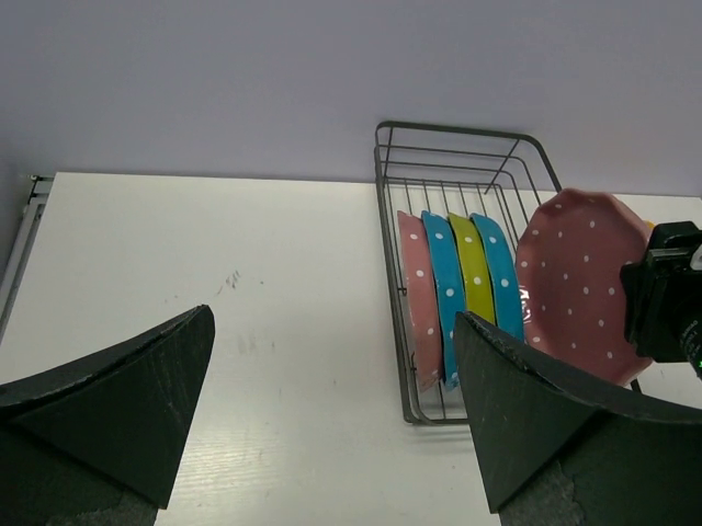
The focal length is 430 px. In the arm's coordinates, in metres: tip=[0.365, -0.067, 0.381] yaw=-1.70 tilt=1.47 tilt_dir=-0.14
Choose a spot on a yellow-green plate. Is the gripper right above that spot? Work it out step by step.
Yellow-green plate: pixel (474, 272)
Going straight down, the gripper lands at: (287, 470)
Offset right in the image ≈ 0.149 m
Offset up in the image ≈ 0.148 m
Image right, in the arm's axes = (cos(yaw), sin(yaw)) = (cos(-1.70), sin(-1.70)) = (-0.129, -0.992)
Image up, in the arm's axes = (-sin(yaw), cos(yaw)) = (0.992, -0.129)
Move = offset right · image right + offset up · image up = 0.149 · (-0.129, -0.992) + 0.148 · (0.992, -0.129) = (0.128, -0.167) m
New position = tip + move = (0.365, -0.067) + (0.128, -0.167) = (0.493, -0.234) m
Distance to move = √(0.128² + (-0.167)²) = 0.210 m
Lined up (within 0.02 m)? 0.210 ≥ 0.02, so no
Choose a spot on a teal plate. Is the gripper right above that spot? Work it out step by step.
Teal plate: pixel (444, 287)
Going straight down, the gripper lands at: (287, 470)
Offset right in the image ≈ 0.119 m
Offset up in the image ≈ 0.130 m
Image right, in the arm's axes = (cos(yaw), sin(yaw)) = (cos(-1.70), sin(-1.70)) = (-0.129, -0.992)
Image up, in the arm's axes = (-sin(yaw), cos(yaw)) = (0.992, -0.129)
Move = offset right · image right + offset up · image up = 0.119 · (-0.129, -0.992) + 0.130 · (0.992, -0.129) = (0.114, -0.135) m
New position = tip + move = (0.365, -0.067) + (0.114, -0.135) = (0.479, -0.202) m
Distance to move = √(0.114² + (-0.135)²) = 0.177 m
Lined up (within 0.02 m)? 0.177 ≥ 0.02, so no
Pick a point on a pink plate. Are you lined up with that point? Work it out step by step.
Pink plate: pixel (414, 296)
Going straight down, the gripper lands at: (287, 470)
Offset right in the image ≈ 0.092 m
Offset up in the image ≈ 0.122 m
Image right, in the arm's axes = (cos(yaw), sin(yaw)) = (cos(-1.70), sin(-1.70)) = (-0.129, -0.992)
Image up, in the arm's axes = (-sin(yaw), cos(yaw)) = (0.992, -0.129)
Move = offset right · image right + offset up · image up = 0.092 · (-0.129, -0.992) + 0.122 · (0.992, -0.129) = (0.109, -0.107) m
New position = tip + move = (0.365, -0.067) + (0.109, -0.107) = (0.474, -0.174) m
Distance to move = √(0.109² + (-0.107)²) = 0.153 m
Lined up (within 0.02 m)? 0.153 ≥ 0.02, so no
